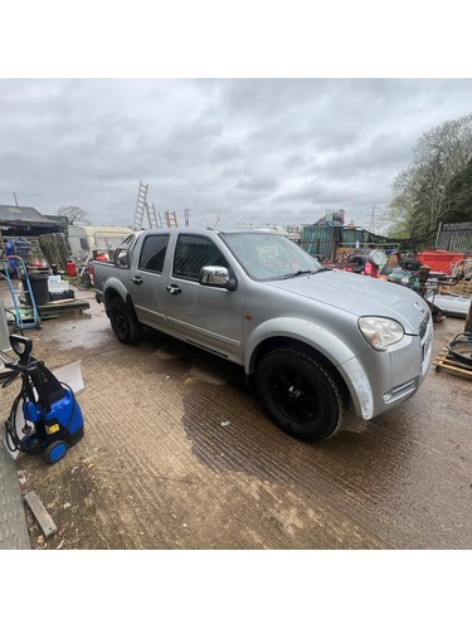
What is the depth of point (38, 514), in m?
1.65
